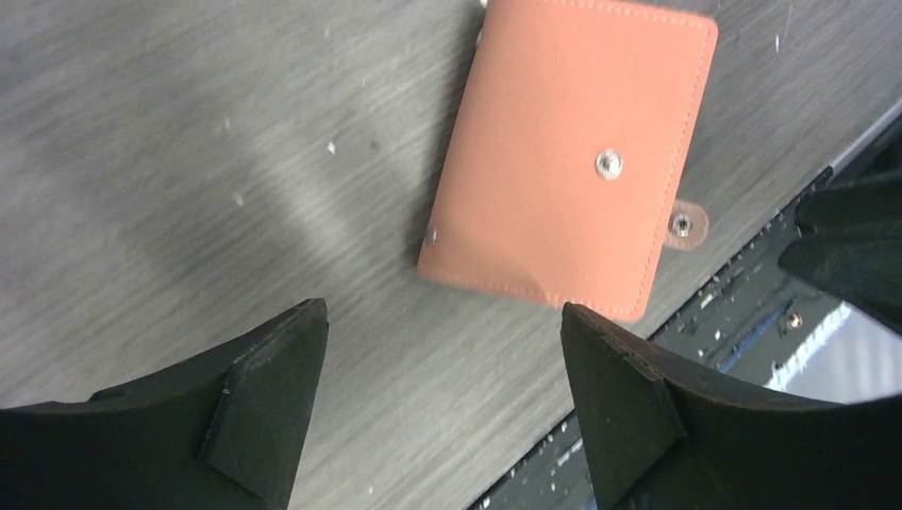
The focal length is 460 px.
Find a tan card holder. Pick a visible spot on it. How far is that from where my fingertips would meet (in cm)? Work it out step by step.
Where the fingertips would meet: at (440, 313), depth: about 14.9 cm
Tan card holder: at (555, 218), depth: about 16.0 cm
Forward = object depth - fingertip depth = 16.0 - 14.9 = 1.1 cm
Right of the fingertips: about 4.0 cm
Down from the fingertips: about -3.2 cm
Total distance = sqrt(forward^2 + right^2 + down^2) = sqrt(1.1^2 + 4.0^2 + (-3.2)^2) = 5.2 cm
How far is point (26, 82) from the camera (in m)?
0.119
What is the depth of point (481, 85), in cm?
16.0
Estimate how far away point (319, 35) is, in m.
0.148
